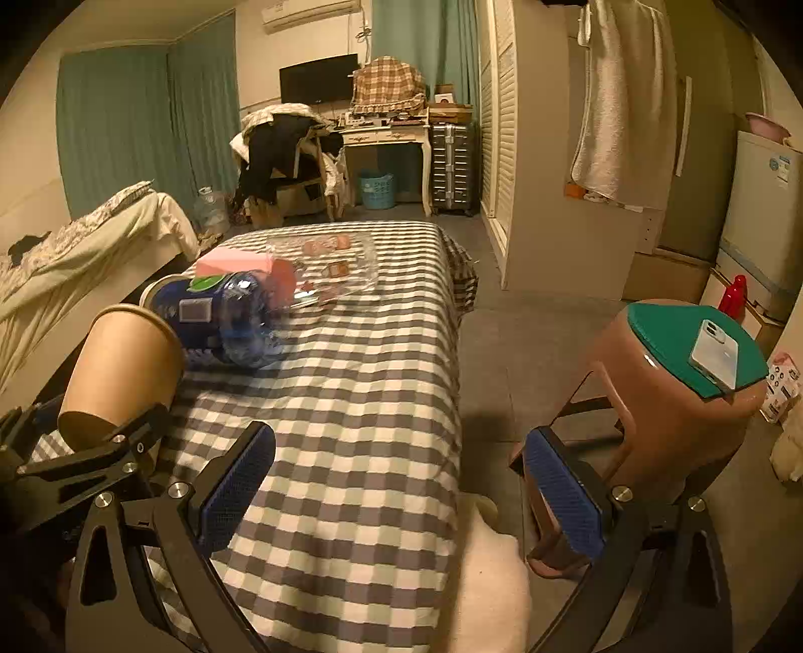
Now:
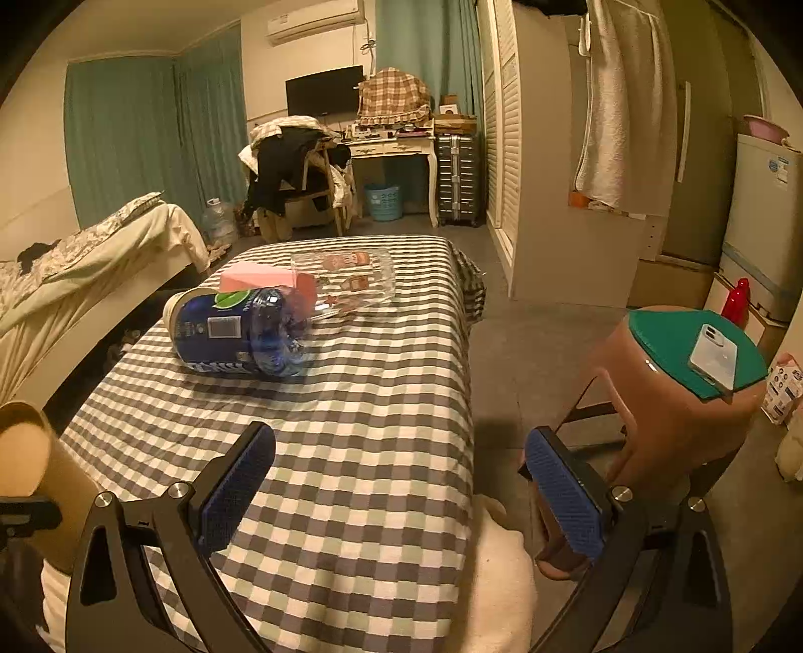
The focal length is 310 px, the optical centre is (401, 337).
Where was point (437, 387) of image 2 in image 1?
[419, 383]
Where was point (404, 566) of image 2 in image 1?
[376, 588]
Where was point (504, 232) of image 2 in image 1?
[498, 222]
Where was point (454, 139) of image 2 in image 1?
[449, 128]
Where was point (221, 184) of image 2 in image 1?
[214, 173]
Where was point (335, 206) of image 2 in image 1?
[327, 194]
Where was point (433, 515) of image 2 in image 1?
[411, 530]
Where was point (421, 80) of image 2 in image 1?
[417, 69]
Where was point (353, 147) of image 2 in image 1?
[346, 135]
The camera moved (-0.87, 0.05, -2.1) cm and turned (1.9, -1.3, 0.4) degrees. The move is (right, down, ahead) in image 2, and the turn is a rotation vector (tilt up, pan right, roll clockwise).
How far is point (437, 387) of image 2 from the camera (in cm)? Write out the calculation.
Match in image 1: (419, 383)
Lens distortion: small
Without the rotation = (419, 383) rotated by (-1.9, 1.3, -0.4) degrees = (427, 393)
Disparity in x = 427 − 437 = -10 px
Pixels from centre = 427 − 401 = 26 px
Depth = (focal length × move right − pixels from centre × move ahead) / disparity = (310 × (-0.87) − 26 × (-2.1)) / (-10) = (-269.7 − (-54.6)) / (-10) = -215.1 / (-10) = 21.5 cm
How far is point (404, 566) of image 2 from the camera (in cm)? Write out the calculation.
Match in image 1: (376, 588)
Lens distortion: too large to triangulate
Depth ≈ 11.5 cm
